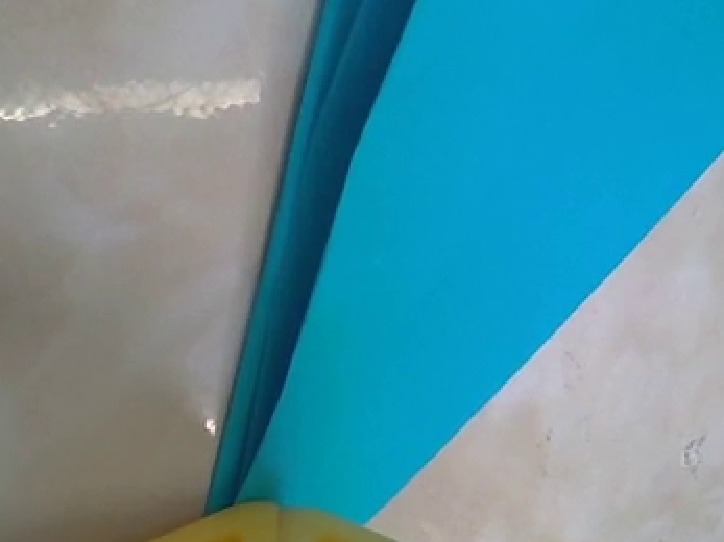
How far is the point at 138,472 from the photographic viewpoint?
8.3cm

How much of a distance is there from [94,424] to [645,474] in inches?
4.15

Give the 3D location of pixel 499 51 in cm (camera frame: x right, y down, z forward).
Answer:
(1.7, -2.8, 10.7)

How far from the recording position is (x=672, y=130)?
137mm

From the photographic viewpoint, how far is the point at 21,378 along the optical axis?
73mm

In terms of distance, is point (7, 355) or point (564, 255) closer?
point (7, 355)

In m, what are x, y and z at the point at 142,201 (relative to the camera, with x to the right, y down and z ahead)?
(-0.021, -0.007, 0.078)

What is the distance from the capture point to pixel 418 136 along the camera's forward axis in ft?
0.329

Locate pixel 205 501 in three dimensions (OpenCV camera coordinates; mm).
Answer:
(-17, 25, 89)

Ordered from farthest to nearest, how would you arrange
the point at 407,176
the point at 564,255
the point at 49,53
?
the point at 564,255 → the point at 407,176 → the point at 49,53

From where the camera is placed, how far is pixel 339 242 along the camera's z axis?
94 millimetres

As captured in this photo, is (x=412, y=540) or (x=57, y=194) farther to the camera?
(x=412, y=540)

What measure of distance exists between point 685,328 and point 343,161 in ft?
0.278

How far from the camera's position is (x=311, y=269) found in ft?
0.304

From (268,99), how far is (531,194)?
4.6 centimetres

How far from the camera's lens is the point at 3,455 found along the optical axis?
0.073m

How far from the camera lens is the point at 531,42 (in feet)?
0.365

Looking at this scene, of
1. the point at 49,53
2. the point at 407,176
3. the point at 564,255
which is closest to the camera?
the point at 49,53

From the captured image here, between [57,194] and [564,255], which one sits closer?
[57,194]

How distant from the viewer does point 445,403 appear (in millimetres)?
111

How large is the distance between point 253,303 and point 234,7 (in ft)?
0.102
